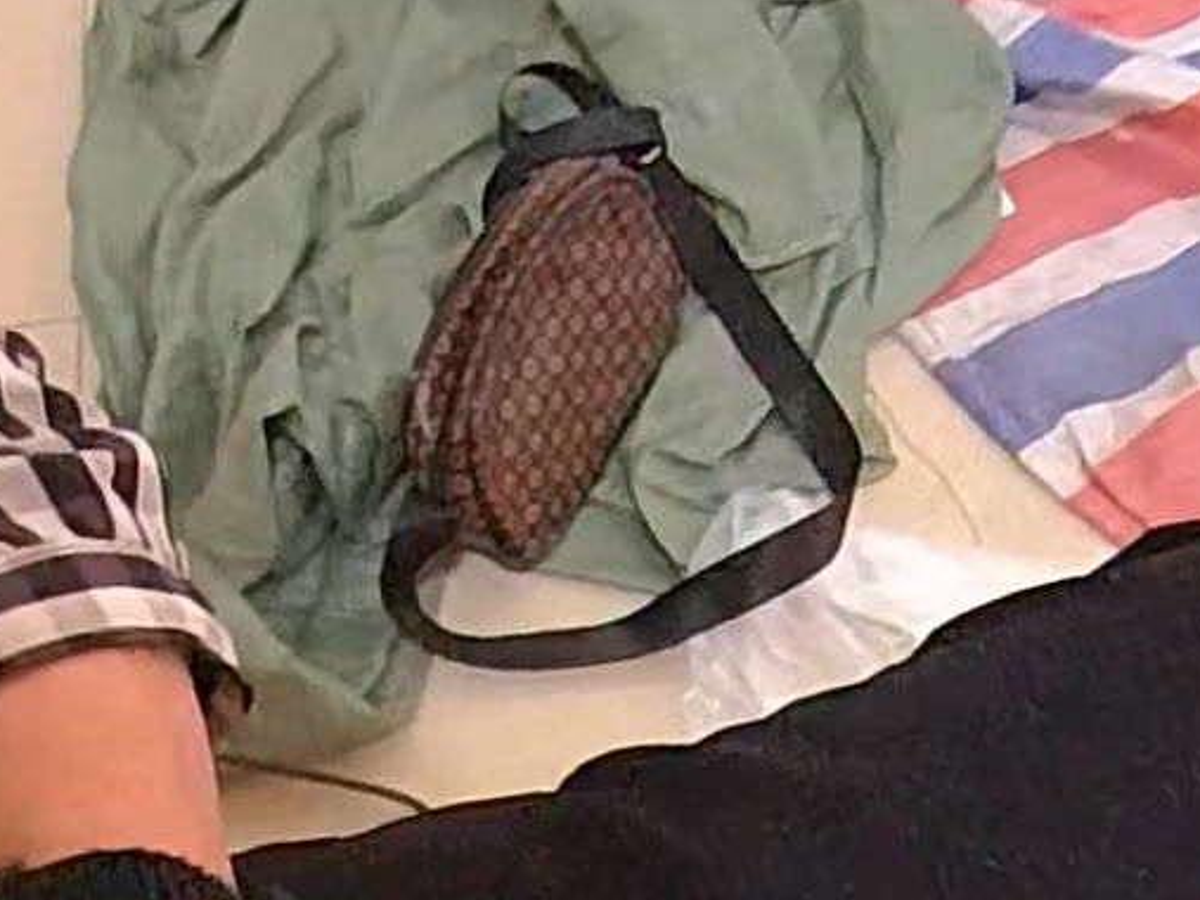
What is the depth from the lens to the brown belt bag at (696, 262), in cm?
85.0
